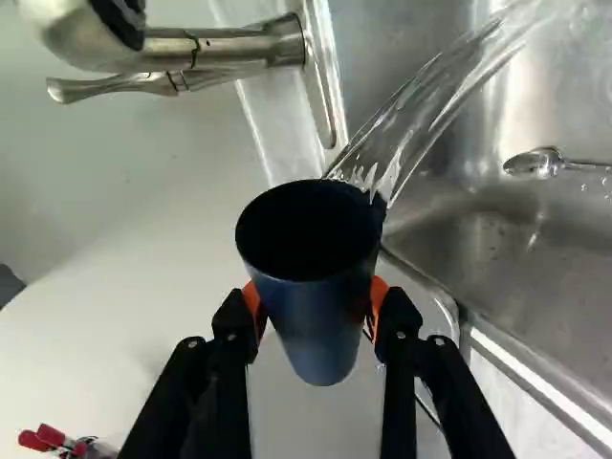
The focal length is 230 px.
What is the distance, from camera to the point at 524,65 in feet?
0.824

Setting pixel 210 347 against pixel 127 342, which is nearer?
pixel 210 347

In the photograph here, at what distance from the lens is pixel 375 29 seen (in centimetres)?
25.7

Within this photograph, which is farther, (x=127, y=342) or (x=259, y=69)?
(x=127, y=342)

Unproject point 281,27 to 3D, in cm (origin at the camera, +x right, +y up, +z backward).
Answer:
(-3.6, 23.5, -25.1)

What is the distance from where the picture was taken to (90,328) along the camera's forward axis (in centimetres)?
41.5

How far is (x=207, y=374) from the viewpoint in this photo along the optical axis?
0.370 ft

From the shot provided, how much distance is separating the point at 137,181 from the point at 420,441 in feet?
1.830

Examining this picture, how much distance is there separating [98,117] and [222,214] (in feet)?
0.705

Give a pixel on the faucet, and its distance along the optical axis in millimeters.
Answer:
[229, 48], 221 millimeters

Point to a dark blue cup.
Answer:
(320, 330)

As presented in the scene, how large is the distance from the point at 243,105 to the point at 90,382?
0.621 metres

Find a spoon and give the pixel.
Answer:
(535,163)

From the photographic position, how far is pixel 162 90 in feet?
0.825

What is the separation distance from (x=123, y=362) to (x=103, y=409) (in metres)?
0.142

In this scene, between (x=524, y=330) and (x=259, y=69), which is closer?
(x=524, y=330)

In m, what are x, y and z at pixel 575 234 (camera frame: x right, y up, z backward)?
(0.294, 0.004, -0.249)

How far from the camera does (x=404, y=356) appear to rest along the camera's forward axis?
0.369 feet

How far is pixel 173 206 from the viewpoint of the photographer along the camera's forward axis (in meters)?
0.392

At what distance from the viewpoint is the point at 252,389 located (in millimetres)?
412
